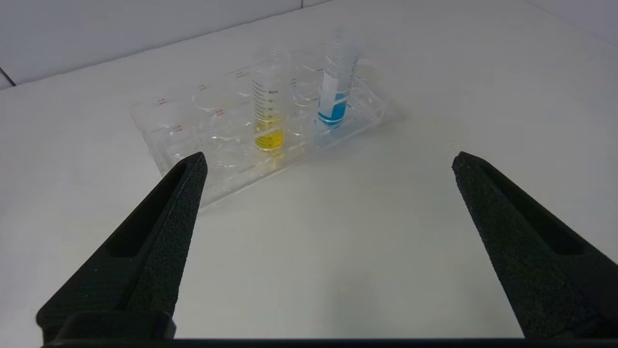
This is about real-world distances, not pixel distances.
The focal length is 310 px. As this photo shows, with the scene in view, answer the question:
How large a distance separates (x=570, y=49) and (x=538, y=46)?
2.24 inches

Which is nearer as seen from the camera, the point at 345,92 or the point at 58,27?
the point at 345,92

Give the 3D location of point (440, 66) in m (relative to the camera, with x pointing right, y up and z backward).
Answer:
(0.196, 0.153, -0.453)

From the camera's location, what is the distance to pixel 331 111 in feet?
1.017

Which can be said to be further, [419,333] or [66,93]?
[66,93]

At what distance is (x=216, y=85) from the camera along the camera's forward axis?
1.262 ft

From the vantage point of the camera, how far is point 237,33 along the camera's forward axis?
1.487 ft

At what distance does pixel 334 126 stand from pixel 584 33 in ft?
1.810

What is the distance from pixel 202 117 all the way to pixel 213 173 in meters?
0.084

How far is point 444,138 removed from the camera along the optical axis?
1.218ft

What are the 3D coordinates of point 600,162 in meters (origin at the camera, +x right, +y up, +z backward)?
(0.355, 0.011, -0.372)

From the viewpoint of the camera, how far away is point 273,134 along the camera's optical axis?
0.277m

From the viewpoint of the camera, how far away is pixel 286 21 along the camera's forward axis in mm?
482

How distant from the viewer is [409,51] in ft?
1.530

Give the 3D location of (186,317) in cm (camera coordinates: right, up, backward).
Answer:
(-9.2, -11.2, -23.9)

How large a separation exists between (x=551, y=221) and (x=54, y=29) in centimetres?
46.3

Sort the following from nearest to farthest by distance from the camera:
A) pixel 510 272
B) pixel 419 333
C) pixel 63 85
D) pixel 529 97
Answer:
pixel 510 272
pixel 419 333
pixel 63 85
pixel 529 97

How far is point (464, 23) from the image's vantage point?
531 mm

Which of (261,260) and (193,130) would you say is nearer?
(261,260)

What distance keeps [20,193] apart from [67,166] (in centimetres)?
4.2

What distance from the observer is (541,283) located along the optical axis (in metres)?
0.073

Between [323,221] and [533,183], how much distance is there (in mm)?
243

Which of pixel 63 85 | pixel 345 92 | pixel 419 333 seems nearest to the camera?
pixel 419 333
